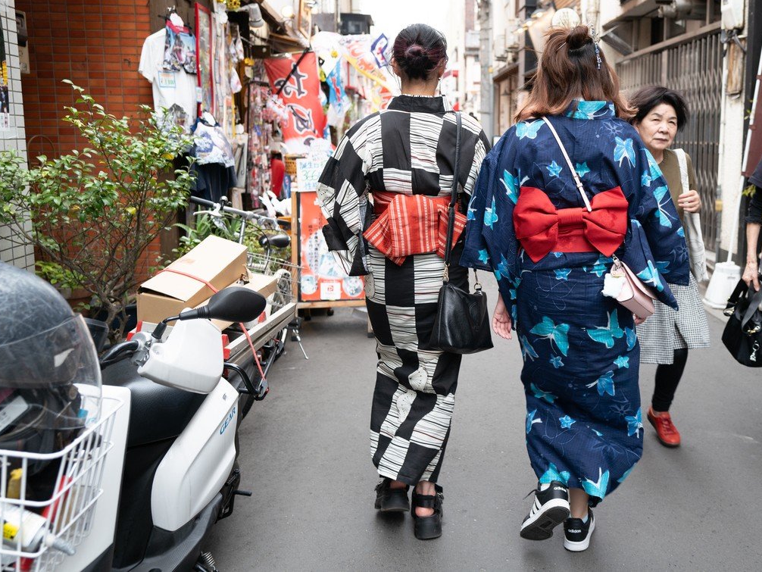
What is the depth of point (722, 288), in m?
5.551
